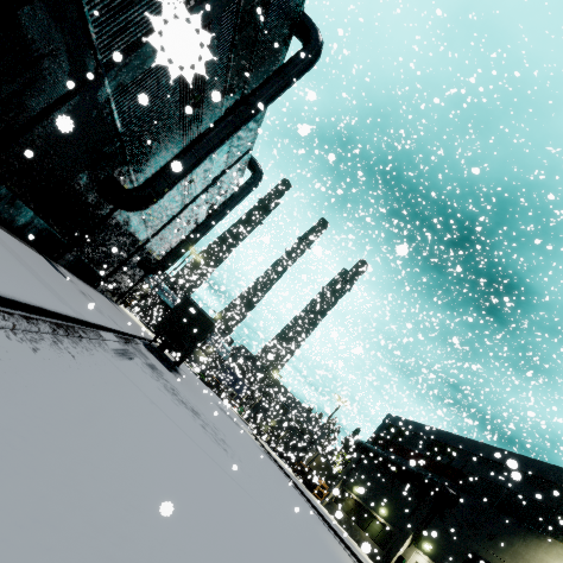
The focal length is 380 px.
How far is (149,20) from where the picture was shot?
10600 millimetres

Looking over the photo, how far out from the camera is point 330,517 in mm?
27814

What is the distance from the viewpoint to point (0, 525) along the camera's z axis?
6.48ft

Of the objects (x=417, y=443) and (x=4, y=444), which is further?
(x=417, y=443)

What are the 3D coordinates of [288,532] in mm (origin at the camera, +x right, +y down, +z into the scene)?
(146, 6510, 9410)

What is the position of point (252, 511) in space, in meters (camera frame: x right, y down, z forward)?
(-0.66, 5.10, 8.03)

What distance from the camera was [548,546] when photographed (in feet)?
61.6

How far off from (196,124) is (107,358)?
505 inches

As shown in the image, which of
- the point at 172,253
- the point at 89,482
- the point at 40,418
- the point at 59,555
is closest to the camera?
the point at 59,555

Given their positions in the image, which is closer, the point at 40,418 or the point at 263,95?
the point at 40,418

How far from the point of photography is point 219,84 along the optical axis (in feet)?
55.4

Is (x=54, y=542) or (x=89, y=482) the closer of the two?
(x=54, y=542)

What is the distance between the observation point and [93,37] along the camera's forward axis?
9.08 m

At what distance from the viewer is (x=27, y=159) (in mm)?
10301

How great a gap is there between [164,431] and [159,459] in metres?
1.95

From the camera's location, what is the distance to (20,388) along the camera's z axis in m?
3.65

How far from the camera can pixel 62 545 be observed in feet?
7.39

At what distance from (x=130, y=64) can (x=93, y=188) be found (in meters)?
5.53

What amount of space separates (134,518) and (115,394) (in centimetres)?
373

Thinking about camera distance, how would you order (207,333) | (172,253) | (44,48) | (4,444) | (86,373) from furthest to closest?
(172,253) > (207,333) > (44,48) > (86,373) > (4,444)

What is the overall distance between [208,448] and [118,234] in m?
14.4

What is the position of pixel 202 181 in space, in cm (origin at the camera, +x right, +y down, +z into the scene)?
(-537, -657, 2552)

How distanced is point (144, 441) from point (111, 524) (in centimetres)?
291
